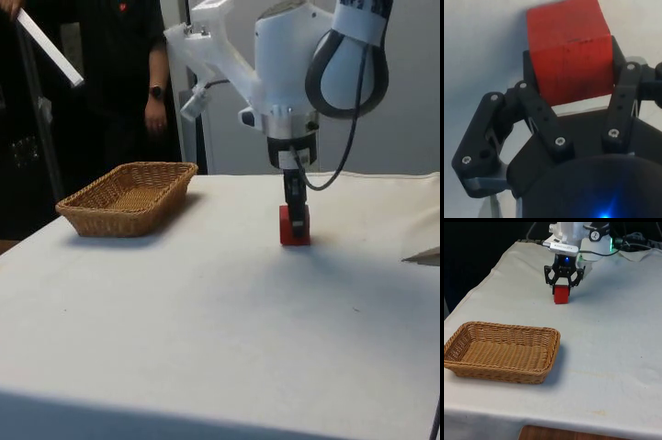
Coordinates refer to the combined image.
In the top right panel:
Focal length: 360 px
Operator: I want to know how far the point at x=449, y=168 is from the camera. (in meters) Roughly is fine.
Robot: 0.34 meters.
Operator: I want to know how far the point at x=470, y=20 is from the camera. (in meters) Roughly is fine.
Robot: 0.25 meters.
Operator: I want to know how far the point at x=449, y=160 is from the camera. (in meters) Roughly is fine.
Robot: 0.34 meters.
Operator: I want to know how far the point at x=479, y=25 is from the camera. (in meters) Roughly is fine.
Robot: 0.25 meters.
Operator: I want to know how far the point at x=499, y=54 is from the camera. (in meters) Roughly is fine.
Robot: 0.27 meters.
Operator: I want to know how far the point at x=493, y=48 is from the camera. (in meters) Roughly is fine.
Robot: 0.27 meters.
